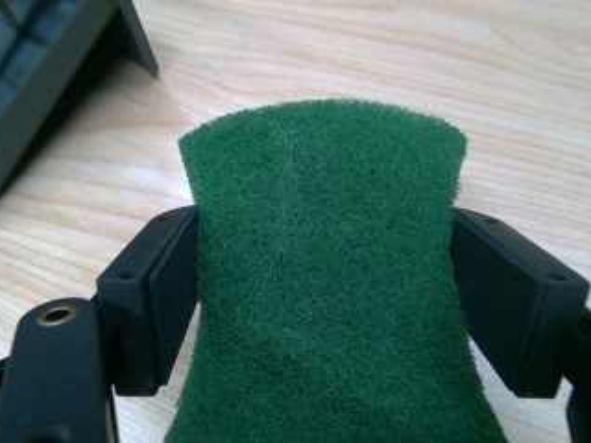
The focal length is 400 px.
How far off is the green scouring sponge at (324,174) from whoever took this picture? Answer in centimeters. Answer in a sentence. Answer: The green scouring sponge at (324,174) has a depth from the camera of 8.8 centimeters.
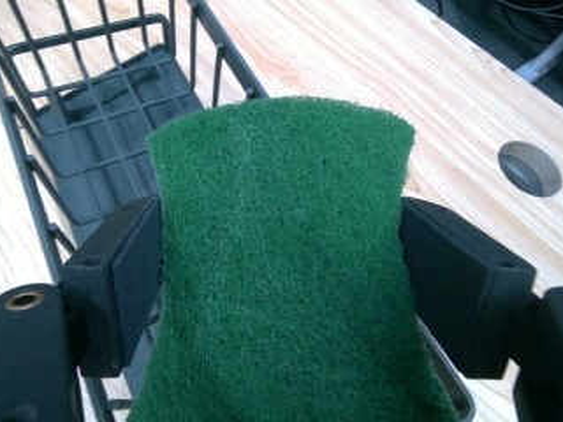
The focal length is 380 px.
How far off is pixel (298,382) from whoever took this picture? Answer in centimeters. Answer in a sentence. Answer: Pixel (298,382) has a depth from the camera of 7.8 centimeters.
